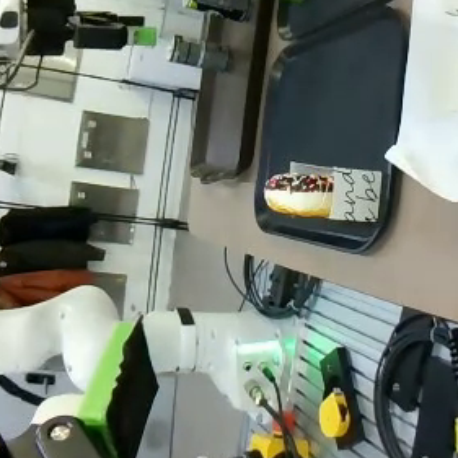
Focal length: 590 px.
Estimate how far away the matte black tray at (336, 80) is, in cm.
69.3
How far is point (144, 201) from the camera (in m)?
4.290
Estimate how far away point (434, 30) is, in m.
0.474
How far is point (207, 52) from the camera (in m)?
1.037
